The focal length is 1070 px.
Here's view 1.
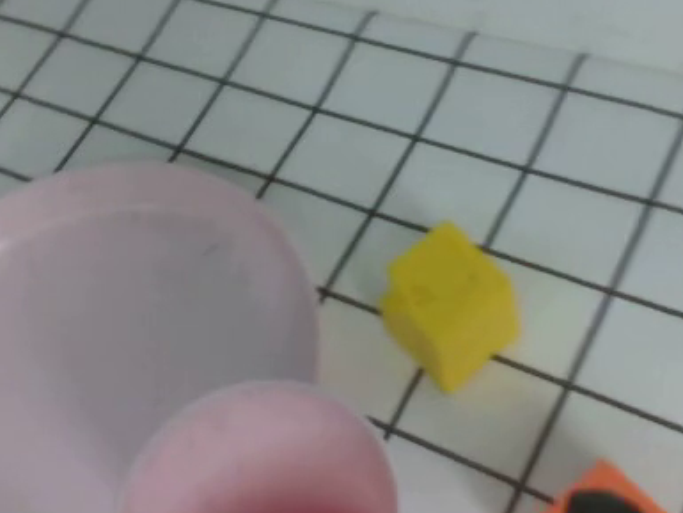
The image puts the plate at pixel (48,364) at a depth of 0.427 meters.
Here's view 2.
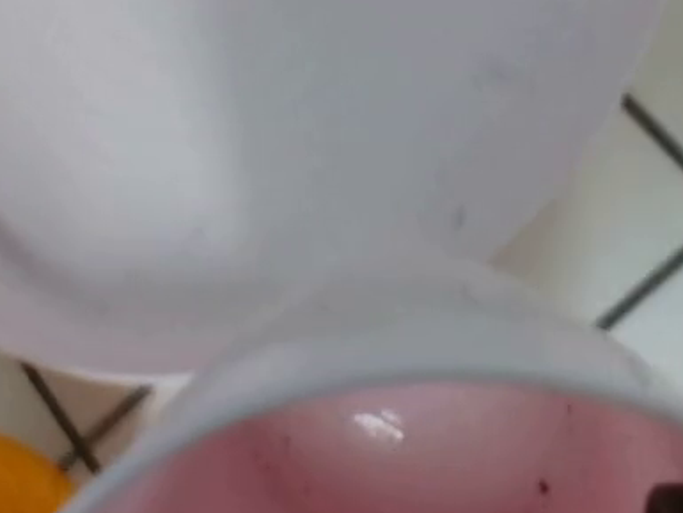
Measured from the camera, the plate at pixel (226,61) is 0.235 meters away.
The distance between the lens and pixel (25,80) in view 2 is 0.247 meters.
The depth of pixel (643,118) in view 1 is 0.428 meters.
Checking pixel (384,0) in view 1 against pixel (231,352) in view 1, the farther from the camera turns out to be pixel (384,0) in view 1.
